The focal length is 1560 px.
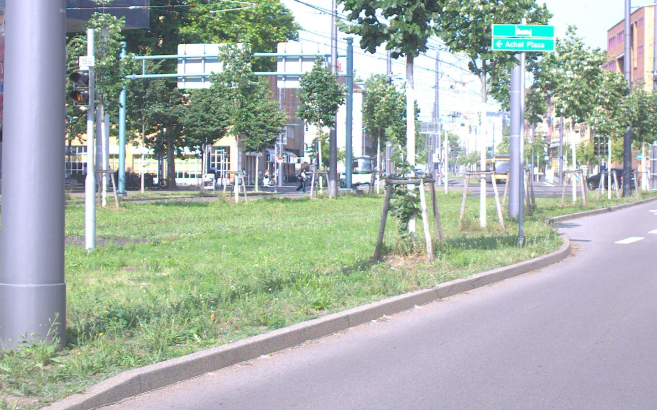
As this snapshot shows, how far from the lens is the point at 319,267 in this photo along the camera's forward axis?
19.6 m

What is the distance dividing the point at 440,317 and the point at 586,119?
3969cm

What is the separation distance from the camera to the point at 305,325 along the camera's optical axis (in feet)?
42.1

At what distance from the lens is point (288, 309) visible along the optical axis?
13609mm

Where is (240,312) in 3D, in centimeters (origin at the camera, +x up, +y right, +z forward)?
(-94, -77, 1378)

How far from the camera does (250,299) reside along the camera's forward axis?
49.2 ft

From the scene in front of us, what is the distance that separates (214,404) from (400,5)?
431 inches

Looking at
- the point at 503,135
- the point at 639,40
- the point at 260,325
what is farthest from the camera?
the point at 639,40

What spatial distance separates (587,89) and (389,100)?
86.4 feet

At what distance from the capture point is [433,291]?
15893 millimetres

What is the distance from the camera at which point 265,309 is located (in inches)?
523

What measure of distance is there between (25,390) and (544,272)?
1197cm

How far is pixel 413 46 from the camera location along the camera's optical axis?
19.9 metres

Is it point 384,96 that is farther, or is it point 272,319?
point 384,96

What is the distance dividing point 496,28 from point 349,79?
36699 mm

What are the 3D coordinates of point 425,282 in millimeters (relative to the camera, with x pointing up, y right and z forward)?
(-841, 1067, 17104)

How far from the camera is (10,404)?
9146 millimetres

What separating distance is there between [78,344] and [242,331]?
1554 millimetres

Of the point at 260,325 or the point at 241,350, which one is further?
the point at 260,325

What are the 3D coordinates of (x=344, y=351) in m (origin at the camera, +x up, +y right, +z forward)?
(-1.12, 0.12, 12.04)

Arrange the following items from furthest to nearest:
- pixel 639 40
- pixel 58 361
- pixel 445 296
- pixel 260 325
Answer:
pixel 639 40
pixel 445 296
pixel 260 325
pixel 58 361

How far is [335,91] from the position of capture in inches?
2668

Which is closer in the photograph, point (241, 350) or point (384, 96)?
point (241, 350)
